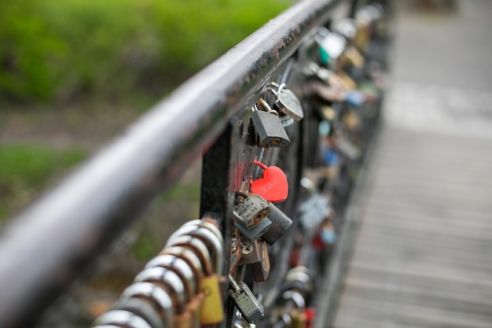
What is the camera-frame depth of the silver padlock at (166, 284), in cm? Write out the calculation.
Edge pixels: (144, 268), (186, 301)
Physical size across the line of sight ~ 4.6 cm
Size in the image = sqrt((186 - 144)**2 + (301 - 268)**2) = 53 px
Focal length ~ 1160 px
Depth = focal length * physical size / size in the image = 1160 * 4.6 / 53 = 100.7 cm
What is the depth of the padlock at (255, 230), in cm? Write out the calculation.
Edge pixels: (236, 227), (271, 222)
Physical size across the line of sight ~ 3.7 cm
Size in the image = sqrt((271 - 236)**2 + (227 - 222)**2) = 35 px
Depth = focal length * physical size / size in the image = 1160 * 3.7 / 35 = 122.6 cm
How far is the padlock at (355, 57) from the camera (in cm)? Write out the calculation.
Edge pixels: (346, 48), (363, 65)
Physical size across the line of sight ~ 4.9 cm
Size in the image = sqrt((363 - 346)**2 + (65 - 48)**2) = 24 px
Depth = focal length * physical size / size in the image = 1160 * 4.9 / 24 = 236.8 cm
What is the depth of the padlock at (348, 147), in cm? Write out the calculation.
Edge pixels: (336, 140), (359, 157)
Physical size across the line of sight ~ 5.6 cm
Size in the image = sqrt((359 - 336)**2 + (157 - 140)**2) = 29 px
Depth = focal length * physical size / size in the image = 1160 * 5.6 / 29 = 224.0 cm
